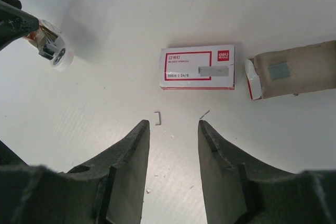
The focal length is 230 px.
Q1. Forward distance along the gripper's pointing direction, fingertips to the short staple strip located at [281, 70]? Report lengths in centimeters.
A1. I'd say 5.5 cm.

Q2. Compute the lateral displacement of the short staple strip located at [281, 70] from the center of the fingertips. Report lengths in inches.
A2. 3.6 in right, roughly.

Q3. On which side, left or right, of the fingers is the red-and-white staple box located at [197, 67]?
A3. The red-and-white staple box located at [197, 67]? right.

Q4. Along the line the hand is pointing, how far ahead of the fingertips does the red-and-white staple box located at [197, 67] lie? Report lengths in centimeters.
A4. About 6.6 cm, forward only.

